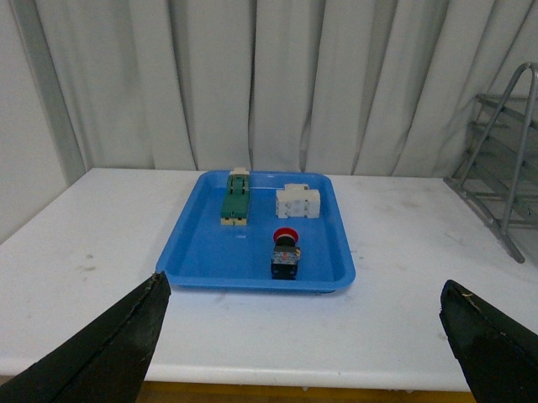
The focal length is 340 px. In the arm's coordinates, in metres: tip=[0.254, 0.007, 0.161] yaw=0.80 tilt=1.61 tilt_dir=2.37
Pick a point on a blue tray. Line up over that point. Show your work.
Blue tray: pixel (211, 253)
Going straight down, the gripper lands: below the picture
Gap right in the picture ≈ -0.090 m
Gap up in the picture ≈ 0.345 m
Picture right, in the arm's axes = (cos(yaw), sin(yaw)) = (cos(0.80), sin(0.80)) = (0.697, 0.717)
Picture up, in the arm's axes = (-sin(yaw), cos(yaw)) = (-0.717, 0.697)
Move = gap right · picture right + gap up · picture up = -0.090 · (0.697, 0.717) + 0.345 · (-0.717, 0.697) = (-0.310, 0.176) m
New position = tip + move = (0.254, 0.007) + (-0.310, 0.176) = (-0.056, 0.183) m
Distance to move = √((-0.310)² + 0.176²) = 0.356 m
Lined up to begin with (within 0.02 m)? 0.356 ≥ 0.02, so no
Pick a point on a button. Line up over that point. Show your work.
Button: pixel (286, 254)
Going straight down, the gripper lands: below the picture
Gap right in the picture ≈ 0.022 m
Gap up in the picture ≈ 0.297 m
Picture right, in the arm's axes = (cos(yaw), sin(yaw)) = (cos(0.80), sin(0.80)) = (0.697, 0.717)
Picture up, in the arm's axes = (-sin(yaw), cos(yaw)) = (-0.717, 0.697)
Move = gap right · picture right + gap up · picture up = 0.022 · (0.697, 0.717) + 0.297 · (-0.717, 0.697) = (-0.198, 0.223) m
New position = tip + move = (0.254, 0.007) + (-0.198, 0.223) = (0.056, 0.230) m
Distance to move = √((-0.198)² + 0.223²) = 0.298 m
Lined up to begin with (within 0.02 m)? 0.298 ≥ 0.02, so no
